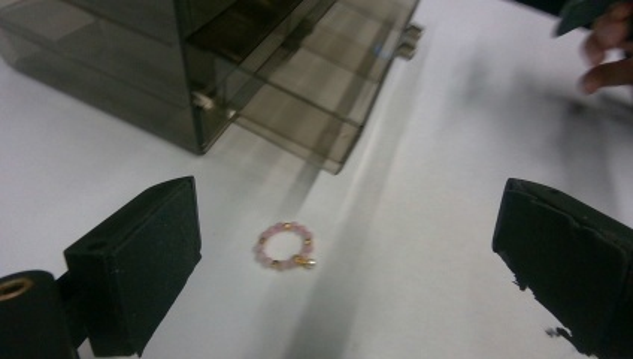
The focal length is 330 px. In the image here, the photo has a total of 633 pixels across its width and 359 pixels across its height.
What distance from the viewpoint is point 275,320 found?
0.468 feet

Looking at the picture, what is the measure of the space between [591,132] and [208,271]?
12.37 inches

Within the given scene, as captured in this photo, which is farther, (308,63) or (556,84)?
(556,84)

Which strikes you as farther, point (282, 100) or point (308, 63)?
point (308, 63)

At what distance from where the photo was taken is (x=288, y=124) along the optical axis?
0.481 feet

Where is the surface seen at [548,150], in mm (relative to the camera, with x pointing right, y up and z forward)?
(176, 22, 244)

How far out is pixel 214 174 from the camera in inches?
7.04

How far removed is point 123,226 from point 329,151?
9.8 cm

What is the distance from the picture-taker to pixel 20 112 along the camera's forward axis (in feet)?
0.584

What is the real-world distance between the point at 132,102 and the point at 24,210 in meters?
0.070

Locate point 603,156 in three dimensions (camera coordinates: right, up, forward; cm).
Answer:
(22.5, 1.8, 25.2)

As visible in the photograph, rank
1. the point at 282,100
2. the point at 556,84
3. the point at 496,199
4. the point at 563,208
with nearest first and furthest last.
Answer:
1. the point at 563,208
2. the point at 282,100
3. the point at 496,199
4. the point at 556,84

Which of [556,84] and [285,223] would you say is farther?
[556,84]

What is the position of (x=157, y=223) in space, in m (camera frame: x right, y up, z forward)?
(-0.035, -0.009, 0.070)

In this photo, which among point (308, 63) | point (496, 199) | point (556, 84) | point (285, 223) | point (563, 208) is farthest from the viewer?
point (556, 84)

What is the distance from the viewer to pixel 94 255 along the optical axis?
56 mm

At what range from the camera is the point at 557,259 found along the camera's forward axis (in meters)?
0.070

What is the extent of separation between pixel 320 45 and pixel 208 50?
5.68 inches

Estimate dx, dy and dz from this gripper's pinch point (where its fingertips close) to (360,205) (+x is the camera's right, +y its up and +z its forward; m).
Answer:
(0.015, -0.007, 0.072)

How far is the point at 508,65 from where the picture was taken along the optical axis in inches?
11.91

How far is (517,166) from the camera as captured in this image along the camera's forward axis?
8.96 inches

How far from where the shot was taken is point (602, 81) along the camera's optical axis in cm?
25.2

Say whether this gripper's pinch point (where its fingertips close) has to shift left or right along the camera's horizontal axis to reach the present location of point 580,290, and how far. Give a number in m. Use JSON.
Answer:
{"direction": "right", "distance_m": 0.043}

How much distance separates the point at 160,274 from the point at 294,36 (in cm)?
21.3

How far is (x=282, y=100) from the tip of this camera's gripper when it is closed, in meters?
0.054

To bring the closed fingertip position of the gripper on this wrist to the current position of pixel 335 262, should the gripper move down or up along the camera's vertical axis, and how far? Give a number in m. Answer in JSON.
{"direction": "down", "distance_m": 0.034}

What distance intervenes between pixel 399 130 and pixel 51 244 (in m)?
0.204
